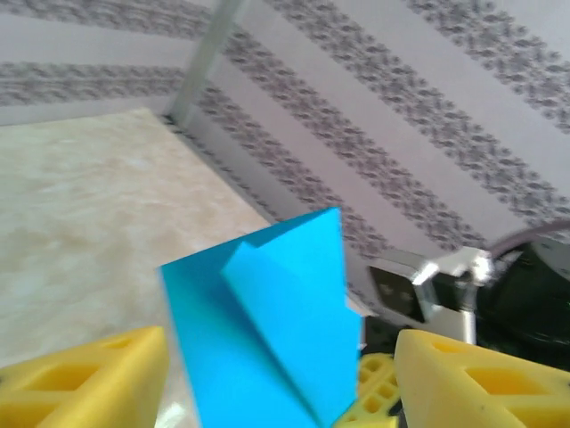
Estimate the real-world distance between point x=59, y=160 and point x=484, y=413.
Answer: Looks like 24.1 inches.
Depth check: is point x=484, y=413 in front of point x=100, y=283 from the camera's point of view? Answer yes or no.
Answer: yes
Point x=59, y=160 and point x=374, y=56: which is further from the camera?
Answer: Point x=374, y=56 is further away.
Give me the depth of point x=405, y=145.
Answer: Depth: 25.1 inches.
